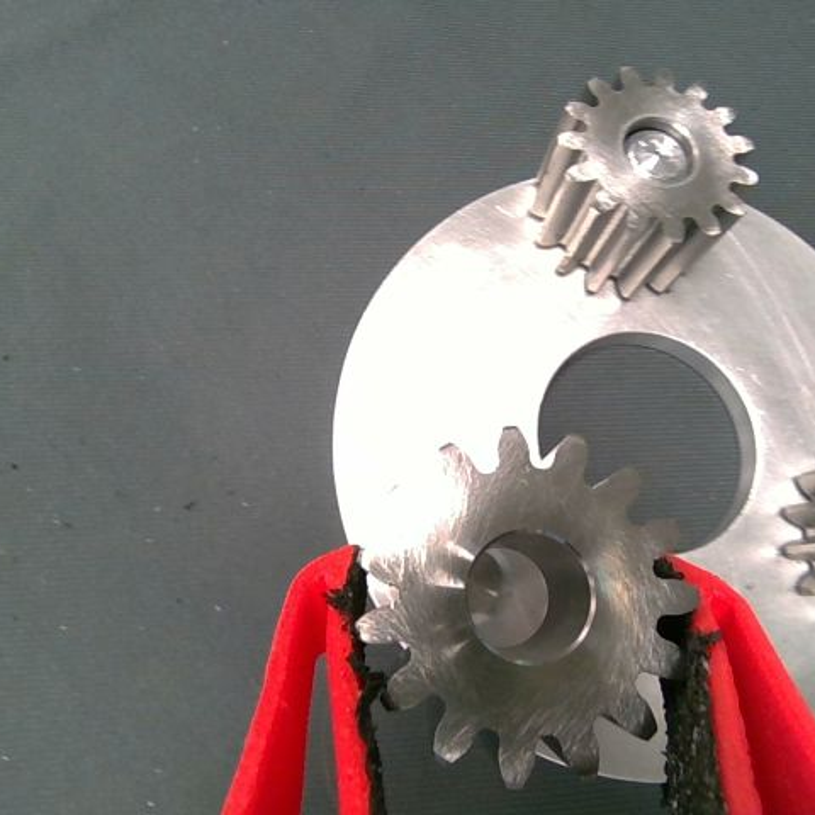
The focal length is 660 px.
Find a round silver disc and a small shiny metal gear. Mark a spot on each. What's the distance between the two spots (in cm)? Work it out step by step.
Round silver disc: at (466, 331), depth ≈ 14.6 cm
Small shiny metal gear: at (640, 165), depth ≈ 13.4 cm
Offset across the image ≈ 4.8 cm
Depth offset = 14.6 - 13.4 = 1.2 cm
Total distance = sqrt(offset across the image^2 + depth offset^2) = sqrt(4.8^2 + 1.2^2) = 4.9 cm
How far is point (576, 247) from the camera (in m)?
0.14
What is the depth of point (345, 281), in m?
0.15
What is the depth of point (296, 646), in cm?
7.5
